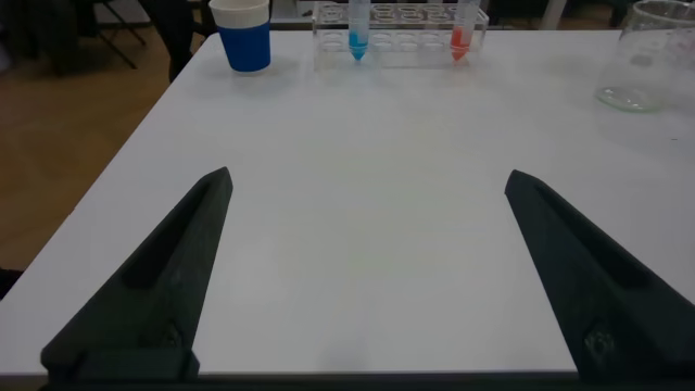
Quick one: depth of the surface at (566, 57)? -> Around 545 mm.
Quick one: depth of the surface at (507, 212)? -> Around 305 mm.
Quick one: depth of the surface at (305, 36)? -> Around 607 mm.
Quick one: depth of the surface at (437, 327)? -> Around 232 mm.
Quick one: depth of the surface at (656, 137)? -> Around 388 mm.
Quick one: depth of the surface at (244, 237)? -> Around 287 mm.
